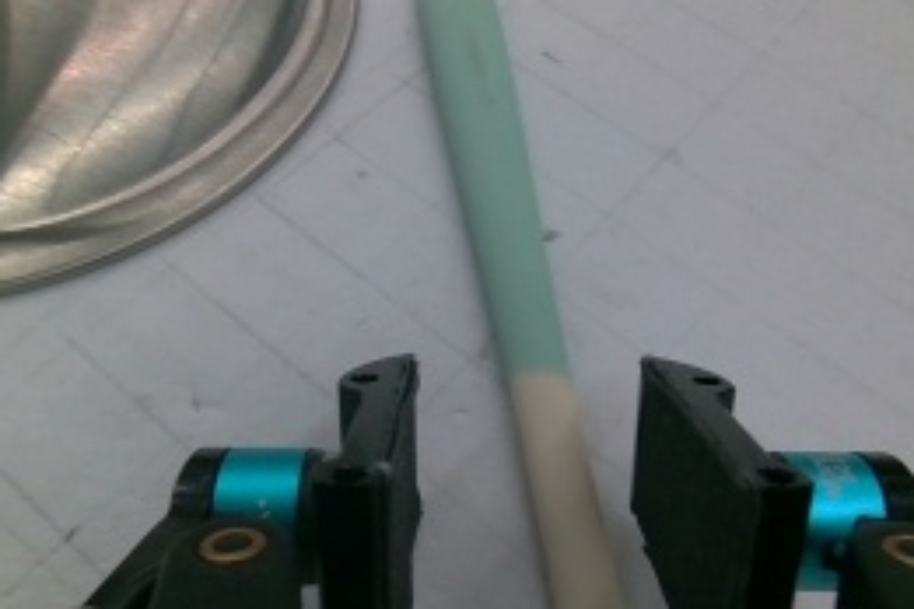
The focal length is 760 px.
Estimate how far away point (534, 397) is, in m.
0.116
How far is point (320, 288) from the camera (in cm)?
12.4
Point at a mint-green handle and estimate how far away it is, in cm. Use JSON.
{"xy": [464, 33], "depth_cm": 15.2}
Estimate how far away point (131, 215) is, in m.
0.125
